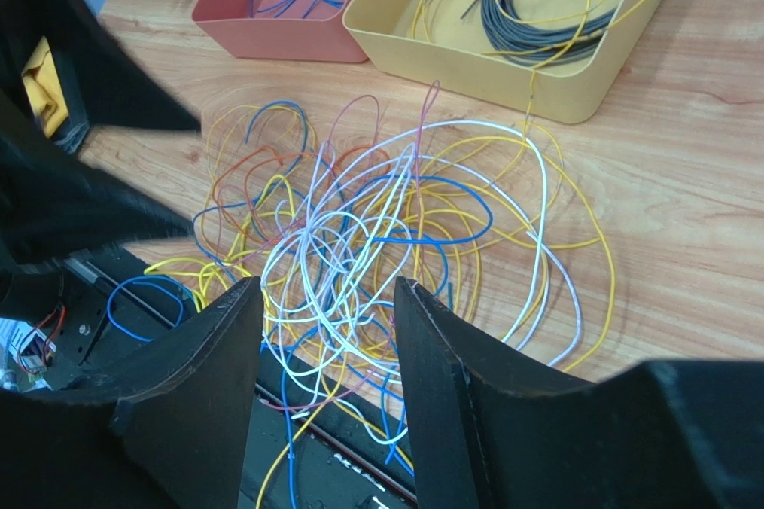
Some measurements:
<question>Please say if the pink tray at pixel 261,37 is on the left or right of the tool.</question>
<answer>Left, I think.</answer>
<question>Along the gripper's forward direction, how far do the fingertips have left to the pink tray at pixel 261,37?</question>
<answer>13.1 in more.</answer>
